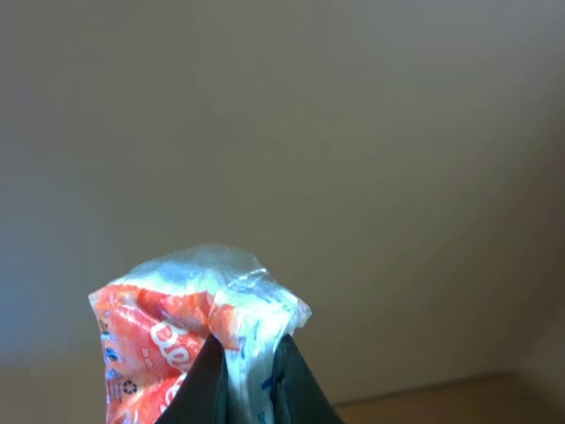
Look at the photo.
1. distance from camera to the spot at (x=311, y=85)? Reply in plain English.
About 25.5 cm from the camera.
2. Is the spot at (x=117, y=48) set back farther from the camera than the spot at (x=266, y=330)?
Yes.
3. How far do you reckon the spot at (x=311, y=85) is from the spot at (x=117, y=48)? Reply in plain English.
roughly 12.2 cm
4. Give me the depth of the spot at (x=164, y=55). Reply in plain English.
Roughly 21.6 cm.
